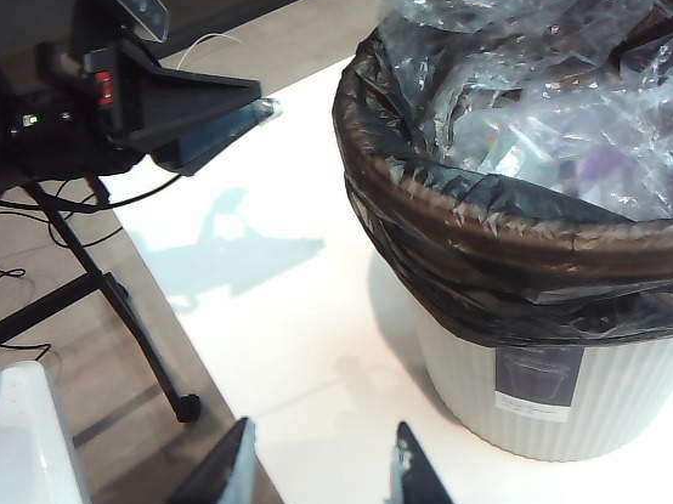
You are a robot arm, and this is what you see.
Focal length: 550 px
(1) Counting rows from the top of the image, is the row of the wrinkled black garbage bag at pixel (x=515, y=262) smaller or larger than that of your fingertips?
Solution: The row number is smaller for the wrinkled black garbage bag at pixel (x=515, y=262).
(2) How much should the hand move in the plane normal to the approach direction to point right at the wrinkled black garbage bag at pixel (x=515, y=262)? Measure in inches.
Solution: In the gripper's own frame, pointing the fingers straight at the wrinkled black garbage bag at pixel (x=515, y=262) calls for a shift of 2.4 in right and 1.7 in down.
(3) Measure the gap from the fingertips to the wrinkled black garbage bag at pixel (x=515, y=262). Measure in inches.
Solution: Around 5.2 in to the wrinkled black garbage bag at pixel (x=515, y=262).
